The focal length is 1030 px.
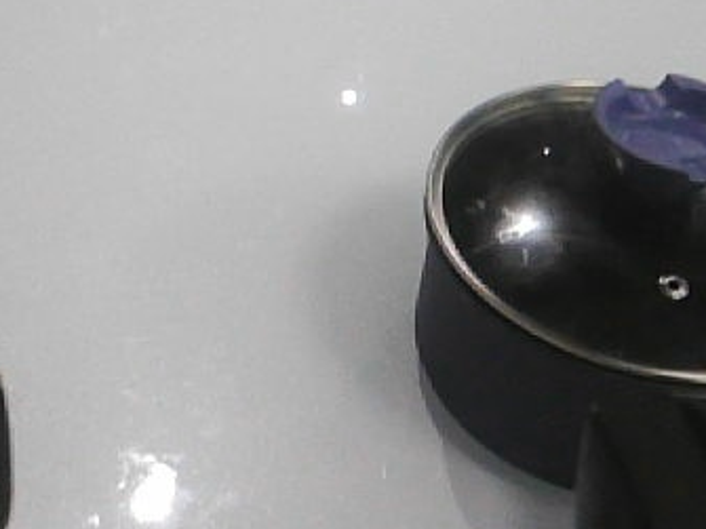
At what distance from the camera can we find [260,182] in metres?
0.550

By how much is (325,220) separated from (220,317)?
84 millimetres

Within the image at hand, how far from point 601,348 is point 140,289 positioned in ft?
0.740

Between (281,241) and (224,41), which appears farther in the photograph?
(224,41)

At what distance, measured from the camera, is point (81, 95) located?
1.937ft

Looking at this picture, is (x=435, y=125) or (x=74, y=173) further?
(x=435, y=125)

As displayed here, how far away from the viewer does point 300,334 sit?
0.479m

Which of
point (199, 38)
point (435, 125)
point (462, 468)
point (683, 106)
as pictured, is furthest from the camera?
point (199, 38)

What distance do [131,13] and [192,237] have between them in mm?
211

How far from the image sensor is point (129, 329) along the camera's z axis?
1.552 ft

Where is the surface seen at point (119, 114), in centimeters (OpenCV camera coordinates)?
(-13.4, -8.5, 58.1)

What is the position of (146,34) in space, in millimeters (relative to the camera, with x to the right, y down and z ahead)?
(-130, -144, 639)

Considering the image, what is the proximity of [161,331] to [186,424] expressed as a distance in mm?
53

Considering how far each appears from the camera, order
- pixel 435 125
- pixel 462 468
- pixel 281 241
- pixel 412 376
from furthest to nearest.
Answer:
pixel 435 125 > pixel 281 241 > pixel 412 376 > pixel 462 468

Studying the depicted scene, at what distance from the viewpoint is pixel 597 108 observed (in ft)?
1.276

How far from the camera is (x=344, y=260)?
51.3cm

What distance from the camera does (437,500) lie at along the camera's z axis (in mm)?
424

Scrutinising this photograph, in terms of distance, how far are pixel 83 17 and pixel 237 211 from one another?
0.675ft

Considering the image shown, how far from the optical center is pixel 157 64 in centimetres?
61.7

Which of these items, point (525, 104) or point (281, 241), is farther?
point (281, 241)

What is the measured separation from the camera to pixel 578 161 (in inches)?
16.76

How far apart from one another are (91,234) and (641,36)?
1.254 feet

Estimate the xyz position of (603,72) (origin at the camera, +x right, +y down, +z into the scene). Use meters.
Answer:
(0.155, -0.119, 0.645)
